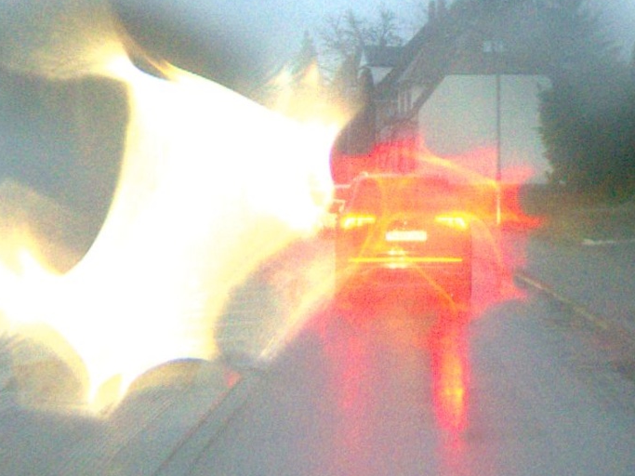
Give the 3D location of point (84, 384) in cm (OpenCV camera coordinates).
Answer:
(-174, 105, 1166)

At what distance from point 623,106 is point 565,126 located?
1.92 meters

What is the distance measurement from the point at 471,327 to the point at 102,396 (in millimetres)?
7606

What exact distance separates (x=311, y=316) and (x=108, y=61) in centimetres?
702

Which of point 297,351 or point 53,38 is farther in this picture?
point 297,351

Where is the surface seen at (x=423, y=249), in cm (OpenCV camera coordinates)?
(132, 14, 1874)

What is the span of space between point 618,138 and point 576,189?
4.88 metres

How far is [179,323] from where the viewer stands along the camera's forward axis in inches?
474

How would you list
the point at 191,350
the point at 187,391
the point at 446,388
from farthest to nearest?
1. the point at 446,388
2. the point at 191,350
3. the point at 187,391

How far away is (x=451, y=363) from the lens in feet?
61.2

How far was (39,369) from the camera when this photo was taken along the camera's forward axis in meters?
12.0

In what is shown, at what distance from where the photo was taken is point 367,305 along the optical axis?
61.4 ft

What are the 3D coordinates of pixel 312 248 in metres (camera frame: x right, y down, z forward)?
(-0.05, 0.12, 18.68)

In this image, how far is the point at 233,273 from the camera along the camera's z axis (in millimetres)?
12015

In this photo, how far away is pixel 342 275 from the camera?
18703mm

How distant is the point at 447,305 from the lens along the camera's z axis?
18716 millimetres

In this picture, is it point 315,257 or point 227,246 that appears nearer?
point 227,246

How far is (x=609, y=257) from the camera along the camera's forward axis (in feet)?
110

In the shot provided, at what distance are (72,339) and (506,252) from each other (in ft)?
26.2

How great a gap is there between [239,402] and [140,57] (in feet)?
8.80

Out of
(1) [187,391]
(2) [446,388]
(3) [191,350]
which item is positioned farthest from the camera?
(2) [446,388]

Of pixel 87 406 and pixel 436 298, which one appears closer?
pixel 87 406

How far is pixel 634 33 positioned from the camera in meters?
40.1
